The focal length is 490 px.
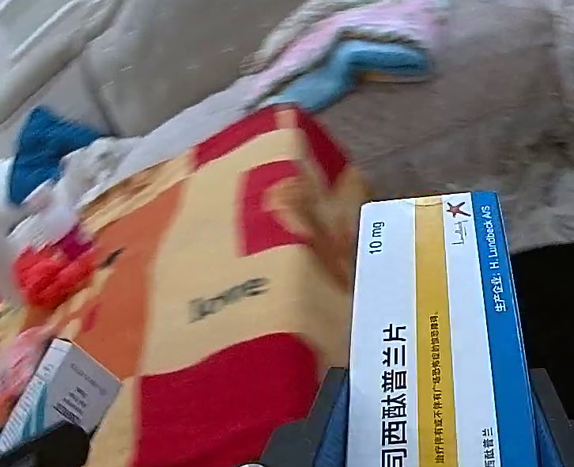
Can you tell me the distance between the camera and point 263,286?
1.023 ft

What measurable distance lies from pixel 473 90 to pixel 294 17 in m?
0.51

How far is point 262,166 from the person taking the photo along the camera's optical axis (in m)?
0.49

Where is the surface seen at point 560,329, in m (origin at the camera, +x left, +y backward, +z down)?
(-0.147, -0.233, 0.053)

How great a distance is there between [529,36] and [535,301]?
38.10 inches

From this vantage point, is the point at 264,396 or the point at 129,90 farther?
the point at 129,90

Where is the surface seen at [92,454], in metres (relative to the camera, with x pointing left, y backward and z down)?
(0.126, -0.257, 0.126)

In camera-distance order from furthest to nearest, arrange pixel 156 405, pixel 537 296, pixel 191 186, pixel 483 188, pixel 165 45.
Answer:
pixel 165 45
pixel 483 188
pixel 191 186
pixel 156 405
pixel 537 296

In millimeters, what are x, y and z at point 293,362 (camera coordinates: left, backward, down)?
(-2, -254, 67)

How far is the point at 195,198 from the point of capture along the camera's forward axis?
0.51m

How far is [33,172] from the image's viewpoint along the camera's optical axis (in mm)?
1828

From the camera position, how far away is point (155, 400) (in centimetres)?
26.6

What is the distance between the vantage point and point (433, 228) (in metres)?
0.14

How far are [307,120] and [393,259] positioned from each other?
50.2 cm

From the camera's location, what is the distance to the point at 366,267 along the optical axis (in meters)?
0.13

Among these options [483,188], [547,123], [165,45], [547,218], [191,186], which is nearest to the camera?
[191,186]

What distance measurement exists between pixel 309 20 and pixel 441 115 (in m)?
0.41

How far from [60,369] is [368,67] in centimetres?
94.1

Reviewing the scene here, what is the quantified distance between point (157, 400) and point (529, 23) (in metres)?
1.11

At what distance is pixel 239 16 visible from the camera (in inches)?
61.15

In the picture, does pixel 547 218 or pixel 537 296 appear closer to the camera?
pixel 537 296

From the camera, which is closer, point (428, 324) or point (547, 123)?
point (428, 324)

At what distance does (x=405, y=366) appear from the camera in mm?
108
